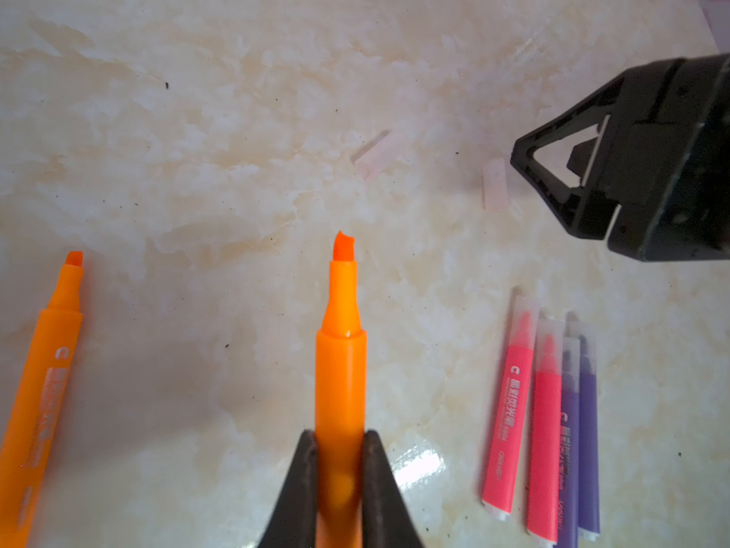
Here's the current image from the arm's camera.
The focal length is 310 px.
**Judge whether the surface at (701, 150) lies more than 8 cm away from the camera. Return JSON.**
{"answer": true}

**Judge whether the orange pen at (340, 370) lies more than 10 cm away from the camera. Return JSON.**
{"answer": false}

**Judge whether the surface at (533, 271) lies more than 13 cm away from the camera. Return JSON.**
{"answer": true}

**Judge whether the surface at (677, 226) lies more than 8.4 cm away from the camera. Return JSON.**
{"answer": true}

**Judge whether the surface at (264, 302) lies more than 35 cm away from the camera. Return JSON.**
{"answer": false}

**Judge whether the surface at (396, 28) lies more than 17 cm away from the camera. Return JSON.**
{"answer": true}

